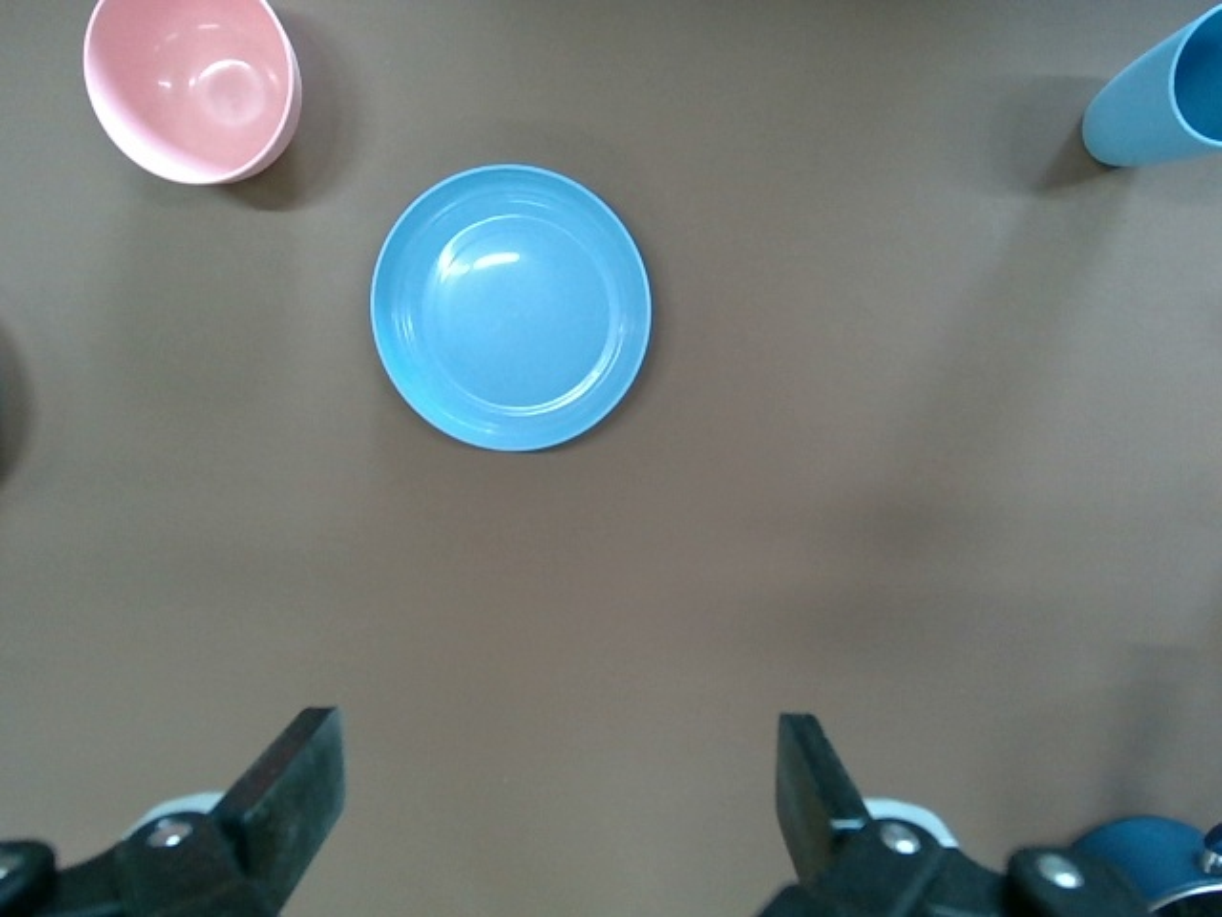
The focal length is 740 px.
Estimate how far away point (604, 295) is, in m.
0.534
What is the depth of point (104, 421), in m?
0.565
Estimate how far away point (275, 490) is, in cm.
57.1
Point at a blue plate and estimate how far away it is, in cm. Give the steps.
Pixel: (512, 306)
Opposite edges: (511, 165), (511, 451)
Size in pixels = 451 - 165 = 286 px
Actual size ≈ 20.1 cm
Distance = focal length * actual size / size in pixels = 740 * 20.1 / 286 = 52.0 cm
